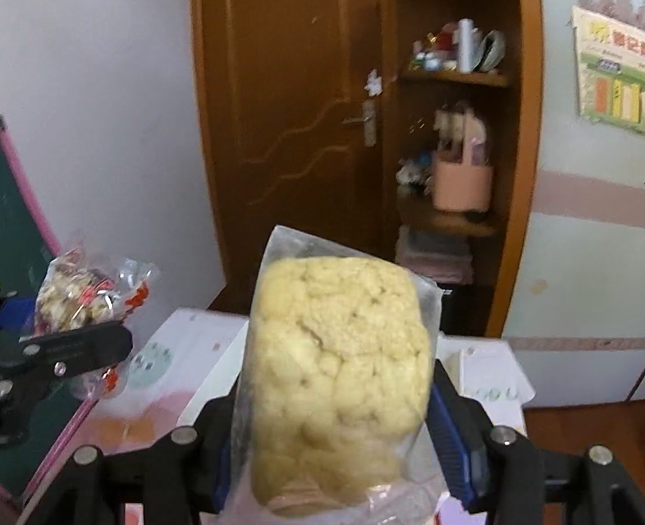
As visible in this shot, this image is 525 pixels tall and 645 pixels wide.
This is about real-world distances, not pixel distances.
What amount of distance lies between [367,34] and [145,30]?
0.899 m

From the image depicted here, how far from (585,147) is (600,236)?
26.6cm

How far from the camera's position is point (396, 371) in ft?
0.298

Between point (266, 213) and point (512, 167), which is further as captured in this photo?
point (266, 213)

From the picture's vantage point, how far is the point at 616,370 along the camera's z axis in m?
0.941

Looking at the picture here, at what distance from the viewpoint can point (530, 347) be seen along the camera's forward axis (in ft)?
3.233

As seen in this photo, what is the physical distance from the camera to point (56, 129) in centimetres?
77.1

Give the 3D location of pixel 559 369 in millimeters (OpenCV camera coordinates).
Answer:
(844, 378, 999)

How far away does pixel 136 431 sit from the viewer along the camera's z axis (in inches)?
17.01

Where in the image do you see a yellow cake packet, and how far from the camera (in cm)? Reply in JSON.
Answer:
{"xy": [335, 380], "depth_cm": 8.7}

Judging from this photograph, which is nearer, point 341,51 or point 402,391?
point 402,391

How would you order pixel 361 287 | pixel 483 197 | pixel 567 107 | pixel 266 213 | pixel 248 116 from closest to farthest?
pixel 361 287
pixel 567 107
pixel 483 197
pixel 248 116
pixel 266 213

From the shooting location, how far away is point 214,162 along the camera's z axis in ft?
5.358

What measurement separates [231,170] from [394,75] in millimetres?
879

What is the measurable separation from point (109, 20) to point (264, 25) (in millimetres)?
683

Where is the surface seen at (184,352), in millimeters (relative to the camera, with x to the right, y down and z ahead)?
(-255, 162, 594)

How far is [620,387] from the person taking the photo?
0.969m

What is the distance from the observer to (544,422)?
1049 mm
